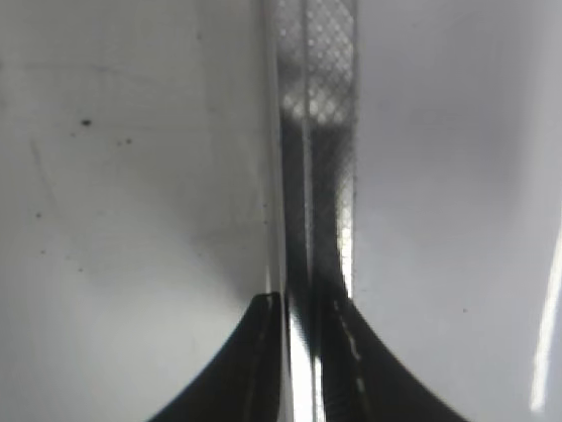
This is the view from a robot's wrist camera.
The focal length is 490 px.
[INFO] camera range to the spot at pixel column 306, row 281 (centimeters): 11.5
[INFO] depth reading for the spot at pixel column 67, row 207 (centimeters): 11.6
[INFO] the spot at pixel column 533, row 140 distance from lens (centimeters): 12.1
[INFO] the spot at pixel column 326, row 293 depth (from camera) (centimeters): 11.3
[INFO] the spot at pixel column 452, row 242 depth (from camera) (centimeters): 12.9
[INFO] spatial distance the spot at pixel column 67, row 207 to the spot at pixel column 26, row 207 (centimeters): 0.9
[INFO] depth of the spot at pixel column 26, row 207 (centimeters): 11.5
